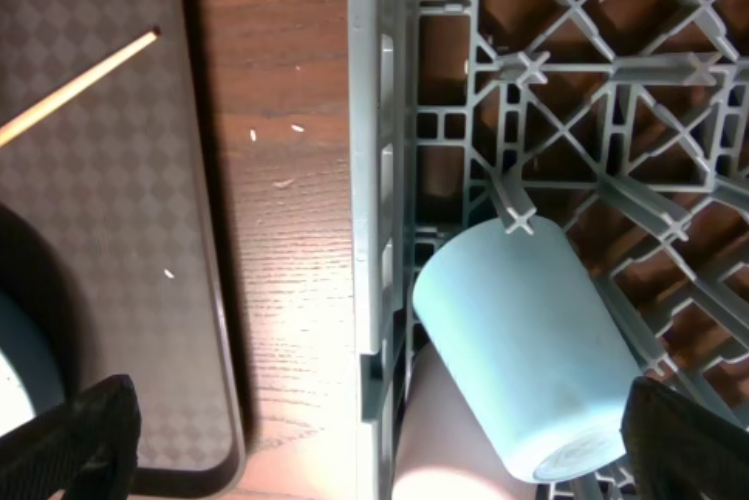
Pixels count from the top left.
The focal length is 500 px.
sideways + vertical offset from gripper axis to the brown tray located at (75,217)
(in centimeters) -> 19.2 cm to the left, 4.4 cm down.
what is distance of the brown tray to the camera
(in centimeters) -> 30.3 cm.
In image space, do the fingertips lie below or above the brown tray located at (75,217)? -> Below.
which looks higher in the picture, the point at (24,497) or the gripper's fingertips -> The gripper's fingertips.
